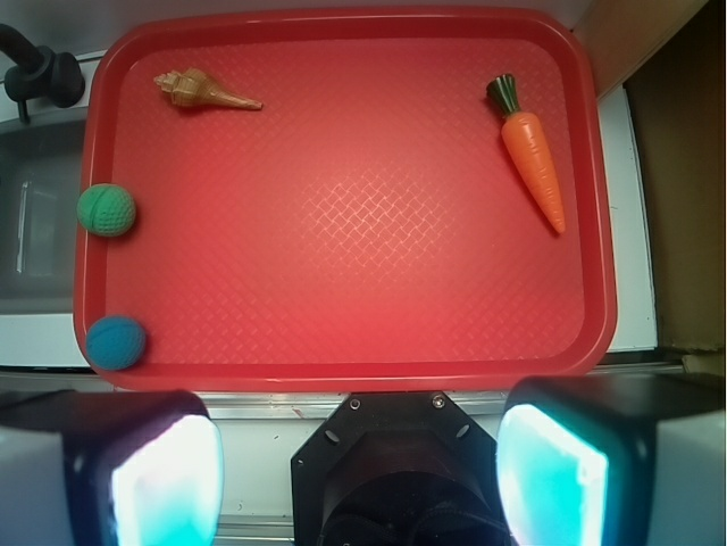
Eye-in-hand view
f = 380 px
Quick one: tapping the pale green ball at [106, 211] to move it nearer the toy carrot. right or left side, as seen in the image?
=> Left.
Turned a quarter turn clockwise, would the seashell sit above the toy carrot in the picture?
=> Yes.
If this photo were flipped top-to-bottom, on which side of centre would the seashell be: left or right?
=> Left.
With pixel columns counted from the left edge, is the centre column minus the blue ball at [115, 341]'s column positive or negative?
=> Positive.
